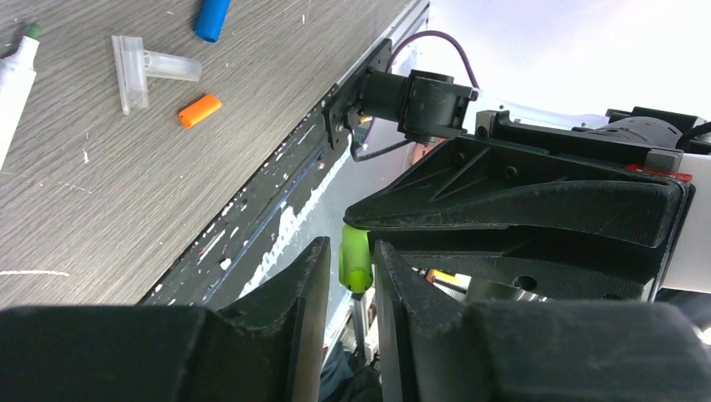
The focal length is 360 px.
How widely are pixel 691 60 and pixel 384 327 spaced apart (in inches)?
29.25

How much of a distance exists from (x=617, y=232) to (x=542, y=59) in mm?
645

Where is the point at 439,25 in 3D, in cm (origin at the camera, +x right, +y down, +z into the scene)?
(16.6, -34.8, 70.5)

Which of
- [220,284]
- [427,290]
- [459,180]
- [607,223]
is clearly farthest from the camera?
[220,284]

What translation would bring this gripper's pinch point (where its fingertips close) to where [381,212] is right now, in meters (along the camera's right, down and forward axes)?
(0.014, -0.014, 0.007)

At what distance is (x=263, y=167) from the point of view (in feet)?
1.193

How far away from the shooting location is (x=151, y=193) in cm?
25.1

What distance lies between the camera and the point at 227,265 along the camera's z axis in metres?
0.356

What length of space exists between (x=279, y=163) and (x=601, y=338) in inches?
14.77

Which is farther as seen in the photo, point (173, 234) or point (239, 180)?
point (239, 180)

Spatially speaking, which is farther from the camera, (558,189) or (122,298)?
(122,298)

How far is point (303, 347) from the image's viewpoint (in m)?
0.079

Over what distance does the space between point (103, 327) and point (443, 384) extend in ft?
0.136

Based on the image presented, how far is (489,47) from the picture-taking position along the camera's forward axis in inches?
27.08

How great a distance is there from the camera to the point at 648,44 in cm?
57.2

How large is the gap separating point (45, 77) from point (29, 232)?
8.1cm

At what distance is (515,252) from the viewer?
0.155 metres

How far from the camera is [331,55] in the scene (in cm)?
41.8

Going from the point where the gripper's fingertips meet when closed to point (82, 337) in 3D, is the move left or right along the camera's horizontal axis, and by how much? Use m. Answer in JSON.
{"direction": "left", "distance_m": 0.022}

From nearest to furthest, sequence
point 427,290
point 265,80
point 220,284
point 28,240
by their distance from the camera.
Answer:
point 427,290, point 28,240, point 265,80, point 220,284

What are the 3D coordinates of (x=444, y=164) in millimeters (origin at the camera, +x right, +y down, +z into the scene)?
(45, -20, 183)

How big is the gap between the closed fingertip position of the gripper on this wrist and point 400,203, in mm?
30

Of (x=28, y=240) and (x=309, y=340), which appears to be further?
(x=28, y=240)

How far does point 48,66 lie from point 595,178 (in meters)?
0.251

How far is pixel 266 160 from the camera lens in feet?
1.206

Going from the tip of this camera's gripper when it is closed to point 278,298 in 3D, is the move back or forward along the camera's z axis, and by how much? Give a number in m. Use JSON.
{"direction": "back", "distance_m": 0.067}

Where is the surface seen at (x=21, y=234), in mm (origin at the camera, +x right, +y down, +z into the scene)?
(-173, 16, 185)
